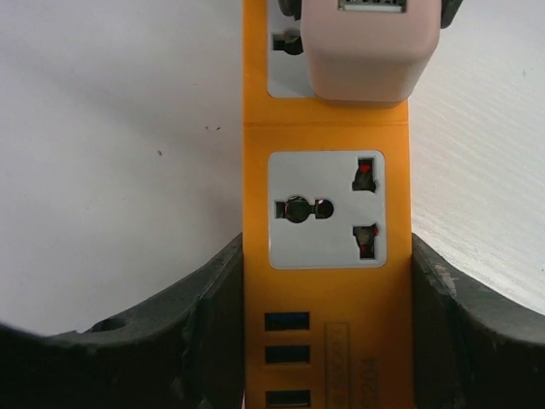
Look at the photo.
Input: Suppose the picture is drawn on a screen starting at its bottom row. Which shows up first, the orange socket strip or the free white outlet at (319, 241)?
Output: the orange socket strip
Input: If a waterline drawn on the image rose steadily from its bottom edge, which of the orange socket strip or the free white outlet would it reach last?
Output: the free white outlet
